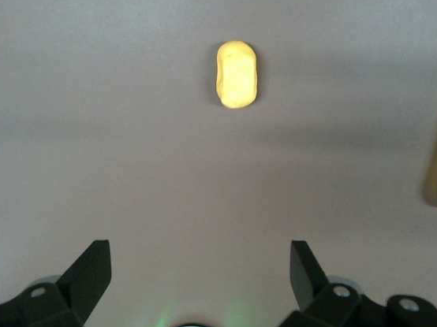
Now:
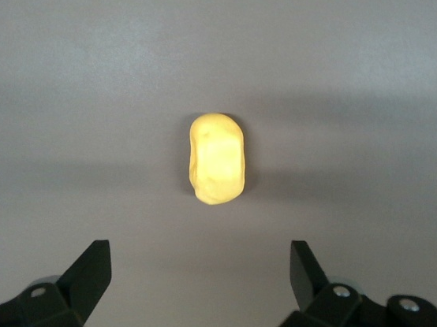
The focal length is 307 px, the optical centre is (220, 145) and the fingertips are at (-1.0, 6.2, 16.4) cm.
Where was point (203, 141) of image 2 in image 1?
[227, 60]
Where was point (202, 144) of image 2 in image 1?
[226, 63]
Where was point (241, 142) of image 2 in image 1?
[254, 61]
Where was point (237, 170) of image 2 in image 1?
[251, 82]
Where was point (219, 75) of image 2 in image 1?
[239, 12]
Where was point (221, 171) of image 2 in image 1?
[240, 82]
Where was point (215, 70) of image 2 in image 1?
[236, 8]
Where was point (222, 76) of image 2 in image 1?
[241, 13]
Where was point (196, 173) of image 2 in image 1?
[222, 85]
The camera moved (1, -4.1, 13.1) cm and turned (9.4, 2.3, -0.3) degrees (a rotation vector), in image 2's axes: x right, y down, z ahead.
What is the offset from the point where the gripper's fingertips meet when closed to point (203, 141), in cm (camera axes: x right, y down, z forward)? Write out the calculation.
In image 1: (227, 60)
Lens distortion: small
Without the rotation = (227, 60) rotated by (-9.4, -2.3, 0.3) degrees = (215, 112)
Disparity in y = 112 - 141 = -29 px
Pixels from centre = 112 - 145 = -33 px
Depth = (focal length * move down - pixels from centre * move ahead) / disparity = (307 * (-4.1) - (-33) * 13.1) / (-29) = (-1258.7 - (-432.3)) / (-29) = -826.4 / (-29) = 28.5 cm
Right of the camera = (x - centre x) * depth / focal length = (203 - 220) * 28.5 / 307 = -1.6 cm
Down from the camera = (y - centre y) * depth / focal length = (141 - 145) * 28.5 / 307 = -0.4 cm
Offset = (right, down, depth) - fingertips = (-1.6, -0.4, 28.5) - (-1.0, 6.2, 16.4) = (-0.6, -6.6, 12.1) cm
Would the fingertips close on that exact spot? no
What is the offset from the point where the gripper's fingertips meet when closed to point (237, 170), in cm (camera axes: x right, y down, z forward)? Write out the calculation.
In image 1: (251, 82)
Lens distortion: small
Without the rotation = (251, 82) rotated by (-9.4, -2.3, 0.3) degrees = (238, 133)
Disparity in y = 133 - 170 = -37 px
Pixels from centre = 133 - 145 = -12 px
Depth = (focal length * move down - pixels from centre * move ahead) / disparity = (307 * (-4.1) - (-12) * 13.1) / (-37) = (-1258.7 - (-157.2)) / (-37) = -1101.5 / (-37) = 29.8 cm
Right of the camera = (x - centre x) * depth / focal length = (237 - 220) * 29.8 / 307 = 1.7 cm
Down from the camera = (y - centre y) * depth / focal length = (170 - 145) * 29.8 / 307 = 2.4 cm
Offset = (right, down, depth) - fingertips = (1.7, 2.4, 29.8) - (-1.0, 6.2, 16.4) = (2.7, -3.8, 13.4) cm
Would the fingertips close on that exact spot? no
